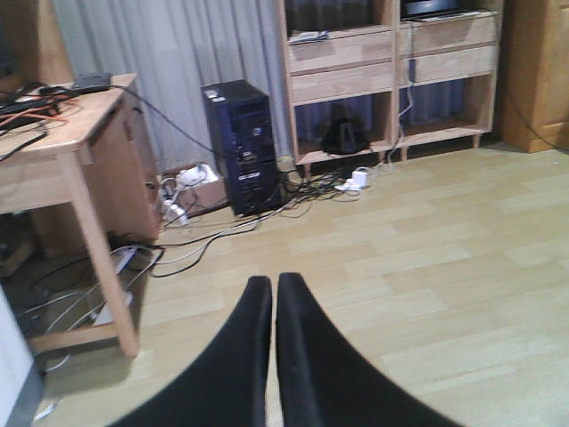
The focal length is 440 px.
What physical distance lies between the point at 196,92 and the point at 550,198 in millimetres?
1941

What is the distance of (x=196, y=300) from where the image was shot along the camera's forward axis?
1.649 m

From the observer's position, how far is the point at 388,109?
2.516 meters

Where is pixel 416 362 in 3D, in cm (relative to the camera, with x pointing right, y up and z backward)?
(40.8, -47.9, -127.6)

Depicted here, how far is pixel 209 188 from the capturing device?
7.455 feet

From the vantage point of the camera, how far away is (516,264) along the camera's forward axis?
1.625 meters

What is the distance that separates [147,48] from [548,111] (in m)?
2.252

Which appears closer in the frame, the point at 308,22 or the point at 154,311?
the point at 154,311

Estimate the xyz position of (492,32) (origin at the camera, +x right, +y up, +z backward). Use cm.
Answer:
(116.4, 87.4, -236.2)

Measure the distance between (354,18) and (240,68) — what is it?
2.379 feet

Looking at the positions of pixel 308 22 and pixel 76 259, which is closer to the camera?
pixel 76 259

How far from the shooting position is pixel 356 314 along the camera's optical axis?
148.5 centimetres

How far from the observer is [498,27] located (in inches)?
92.81

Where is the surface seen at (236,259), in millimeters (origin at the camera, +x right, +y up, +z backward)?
(-165, -270, -1875)

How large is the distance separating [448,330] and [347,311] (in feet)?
1.045

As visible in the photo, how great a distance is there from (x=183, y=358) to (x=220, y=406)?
56.41 inches

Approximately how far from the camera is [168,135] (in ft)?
8.862

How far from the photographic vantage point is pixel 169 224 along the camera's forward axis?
88.25 inches

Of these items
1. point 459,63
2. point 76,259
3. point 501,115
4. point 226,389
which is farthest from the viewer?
point 501,115

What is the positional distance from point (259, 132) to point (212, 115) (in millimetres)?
268

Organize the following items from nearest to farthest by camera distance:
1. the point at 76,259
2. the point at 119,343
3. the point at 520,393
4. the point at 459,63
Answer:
the point at 520,393 → the point at 119,343 → the point at 76,259 → the point at 459,63

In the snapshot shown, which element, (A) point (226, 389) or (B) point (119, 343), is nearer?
(A) point (226, 389)

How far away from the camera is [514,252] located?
168.9cm
